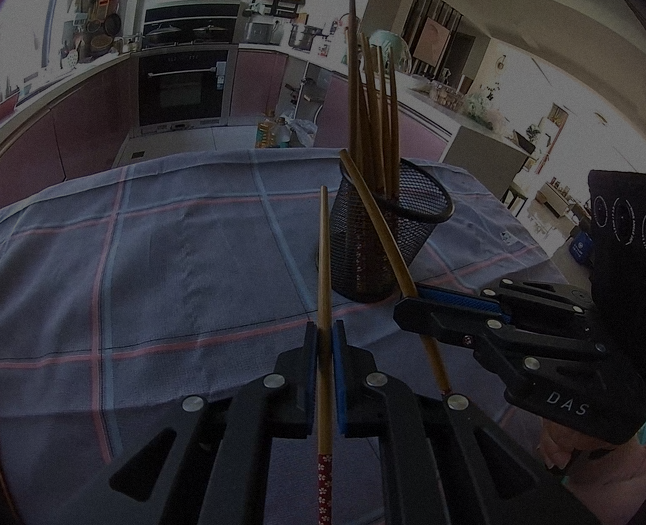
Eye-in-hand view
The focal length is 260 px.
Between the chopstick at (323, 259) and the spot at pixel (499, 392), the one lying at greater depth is the spot at pixel (499, 392).
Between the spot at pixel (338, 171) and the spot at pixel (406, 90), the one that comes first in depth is the spot at pixel (338, 171).
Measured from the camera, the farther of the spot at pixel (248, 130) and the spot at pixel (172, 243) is the spot at pixel (248, 130).
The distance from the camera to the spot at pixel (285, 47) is 157.8 cm.
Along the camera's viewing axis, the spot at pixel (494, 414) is 16.2 cm out.
